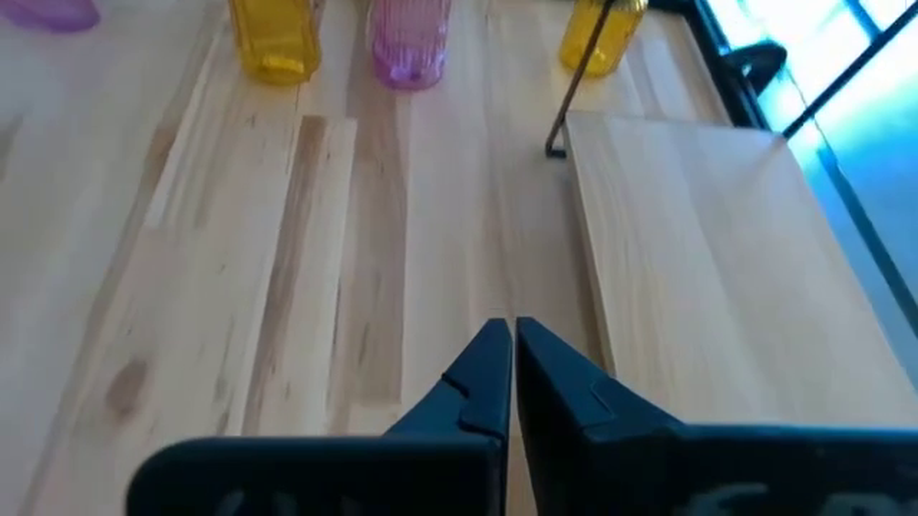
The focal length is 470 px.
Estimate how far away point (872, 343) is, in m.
0.305
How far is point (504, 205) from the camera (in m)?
0.367
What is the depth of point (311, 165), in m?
0.356
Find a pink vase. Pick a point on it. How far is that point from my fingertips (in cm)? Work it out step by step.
Where the fingertips would meet: at (513, 338), depth: about 10.9 cm
Pink vase: at (403, 26), depth: about 37.0 cm
Ahead = object depth - fingertip depth = 37.0 - 10.9 = 26.1 cm
Right of the fingertips: about -6.2 cm
Down from the fingertips: about -20.4 cm
Straight-line distance = sqrt(ahead^2 + right^2 + down^2) = sqrt(26.1^2 + (-6.2)^2 + (-20.4)^2) = 33.7 cm
